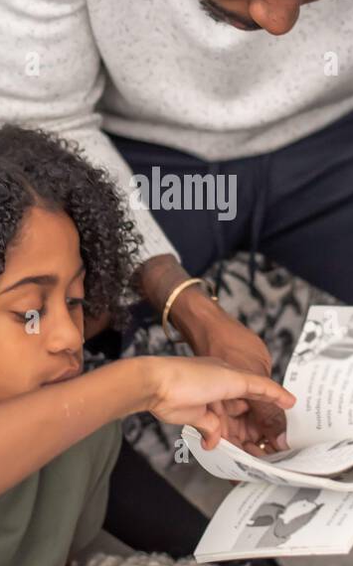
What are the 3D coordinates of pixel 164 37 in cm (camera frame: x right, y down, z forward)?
(-1, -28, 149)

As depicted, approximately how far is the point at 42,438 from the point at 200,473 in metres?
0.86

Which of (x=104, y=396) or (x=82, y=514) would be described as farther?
(x=82, y=514)

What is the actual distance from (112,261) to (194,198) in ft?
1.01

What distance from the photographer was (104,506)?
1315 mm

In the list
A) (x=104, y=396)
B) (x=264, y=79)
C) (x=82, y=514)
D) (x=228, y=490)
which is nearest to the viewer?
(x=104, y=396)

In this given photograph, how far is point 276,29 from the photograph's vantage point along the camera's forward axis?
1241mm

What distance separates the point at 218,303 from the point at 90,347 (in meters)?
0.17

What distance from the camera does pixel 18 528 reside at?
116 cm

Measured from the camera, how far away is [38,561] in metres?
1.18

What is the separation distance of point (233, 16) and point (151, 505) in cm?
53

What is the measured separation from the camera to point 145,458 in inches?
61.3

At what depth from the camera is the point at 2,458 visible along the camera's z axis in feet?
3.23

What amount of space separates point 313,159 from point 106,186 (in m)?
0.35

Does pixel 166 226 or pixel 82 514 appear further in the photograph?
pixel 166 226

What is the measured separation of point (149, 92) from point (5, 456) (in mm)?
661

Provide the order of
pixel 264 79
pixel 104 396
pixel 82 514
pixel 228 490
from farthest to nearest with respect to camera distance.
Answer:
pixel 228 490 > pixel 264 79 > pixel 82 514 > pixel 104 396

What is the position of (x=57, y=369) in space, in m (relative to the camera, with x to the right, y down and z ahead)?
(-0.10, 0.07, 1.13)

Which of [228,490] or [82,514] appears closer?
[82,514]

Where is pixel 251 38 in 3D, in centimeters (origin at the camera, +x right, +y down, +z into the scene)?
(8, -27, 148)

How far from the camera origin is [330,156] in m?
1.59

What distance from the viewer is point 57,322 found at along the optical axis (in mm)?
1134

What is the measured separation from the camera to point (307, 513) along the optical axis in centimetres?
116
